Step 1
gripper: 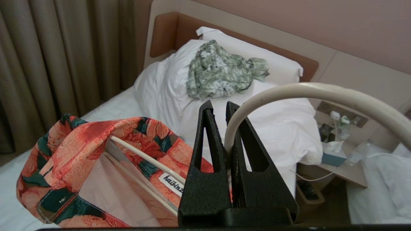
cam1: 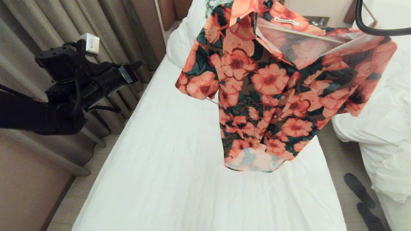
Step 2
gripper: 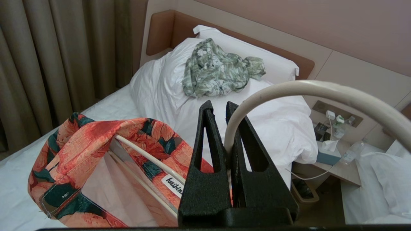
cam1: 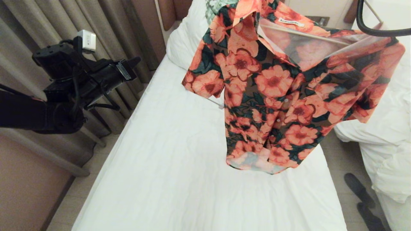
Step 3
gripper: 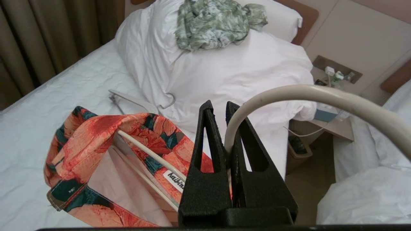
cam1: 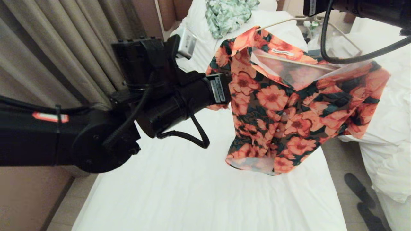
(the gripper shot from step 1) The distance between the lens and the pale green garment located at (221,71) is 0.99m.
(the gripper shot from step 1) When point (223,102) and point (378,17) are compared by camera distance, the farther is point (378,17).
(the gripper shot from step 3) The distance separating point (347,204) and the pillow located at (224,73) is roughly 0.89m.
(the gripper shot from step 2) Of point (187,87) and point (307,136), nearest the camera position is point (187,87).
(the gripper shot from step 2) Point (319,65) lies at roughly 1.45m from the camera.
